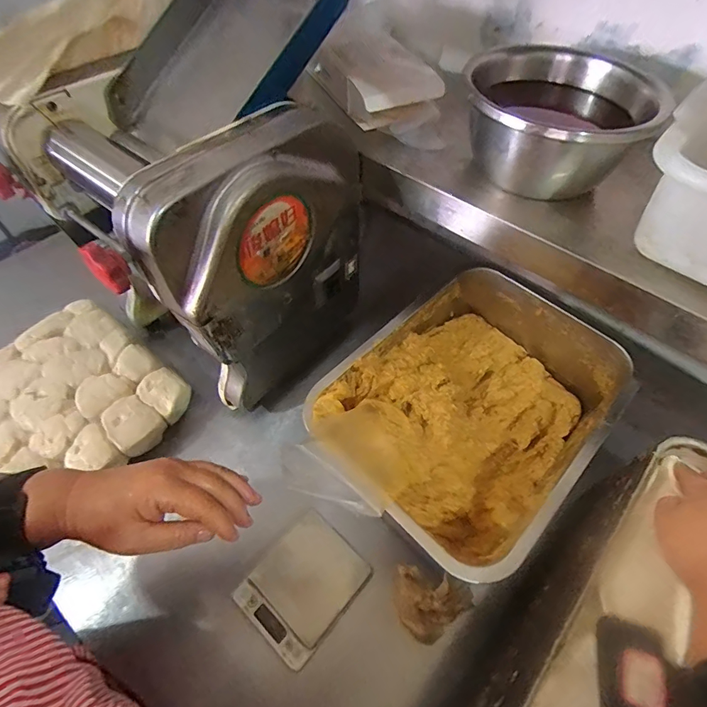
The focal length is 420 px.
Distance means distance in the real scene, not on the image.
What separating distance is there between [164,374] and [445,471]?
1.341 ft

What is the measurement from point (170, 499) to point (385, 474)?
0.196 m

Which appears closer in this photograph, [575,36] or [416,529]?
[416,529]

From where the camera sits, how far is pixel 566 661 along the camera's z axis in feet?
1.016

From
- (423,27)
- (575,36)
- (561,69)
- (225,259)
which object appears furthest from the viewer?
(423,27)

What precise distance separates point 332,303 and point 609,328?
19.74 inches

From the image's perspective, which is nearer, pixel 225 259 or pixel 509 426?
pixel 225 259

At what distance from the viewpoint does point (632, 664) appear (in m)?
0.243

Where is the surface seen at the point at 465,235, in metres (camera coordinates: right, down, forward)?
(0.127, -0.132, 0.464)

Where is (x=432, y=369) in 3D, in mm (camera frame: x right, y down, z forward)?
(100, 20, 522)

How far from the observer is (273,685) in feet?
1.576

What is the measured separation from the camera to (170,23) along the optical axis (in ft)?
1.530

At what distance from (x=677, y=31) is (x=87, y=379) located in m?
0.841

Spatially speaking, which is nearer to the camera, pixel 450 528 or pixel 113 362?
pixel 450 528

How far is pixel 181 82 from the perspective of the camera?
19.98 inches

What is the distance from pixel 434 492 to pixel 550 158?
0.370m

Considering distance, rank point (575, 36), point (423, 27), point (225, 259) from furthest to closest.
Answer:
point (423, 27), point (575, 36), point (225, 259)

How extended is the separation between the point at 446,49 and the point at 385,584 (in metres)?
0.760

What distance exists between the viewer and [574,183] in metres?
0.418

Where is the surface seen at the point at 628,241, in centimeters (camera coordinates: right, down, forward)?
(26.5, -10.8, 39.2)

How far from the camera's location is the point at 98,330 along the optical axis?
647mm

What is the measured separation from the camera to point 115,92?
0.449 metres

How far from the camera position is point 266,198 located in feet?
1.247
